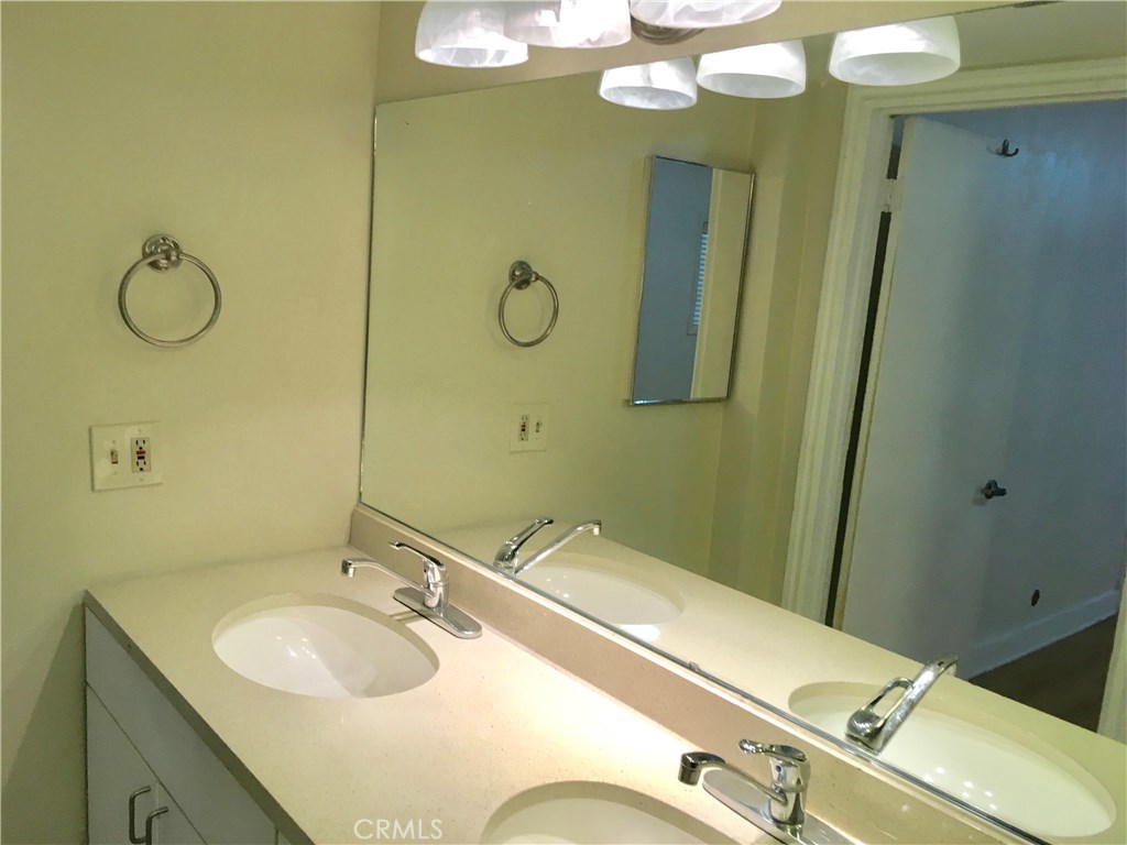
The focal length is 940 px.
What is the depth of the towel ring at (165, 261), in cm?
174.5
